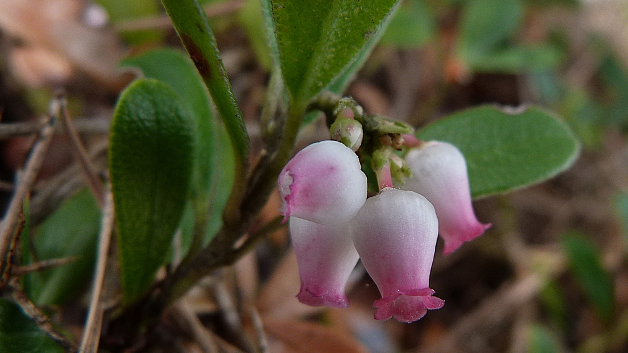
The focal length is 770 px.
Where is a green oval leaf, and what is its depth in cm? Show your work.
Pixel: (149, 178)
Endpoints: (138, 296), (155, 81)
Size in pixels = sqrt((155 - 138)^2 + (296 - 81)^2) = 216 px
True size ≈ 1.0 cm
Depth = focal length * true size / size in pixels = 770 * 1.0 / 216 = 3.6 cm
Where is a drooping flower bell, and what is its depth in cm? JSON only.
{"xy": [398, 252], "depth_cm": 3.1}
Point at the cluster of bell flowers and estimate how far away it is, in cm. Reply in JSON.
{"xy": [376, 225], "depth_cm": 3.1}
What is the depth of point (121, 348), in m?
0.04
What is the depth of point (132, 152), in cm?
3.5
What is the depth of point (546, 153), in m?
0.04
